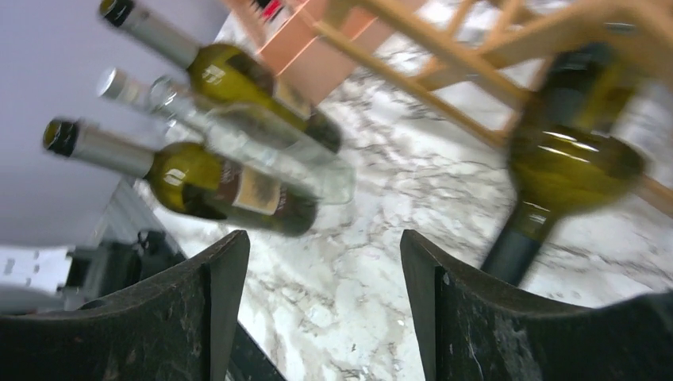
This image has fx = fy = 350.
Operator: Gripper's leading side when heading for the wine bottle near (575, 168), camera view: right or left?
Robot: Right.
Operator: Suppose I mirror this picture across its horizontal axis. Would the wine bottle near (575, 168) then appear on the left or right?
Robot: Right.
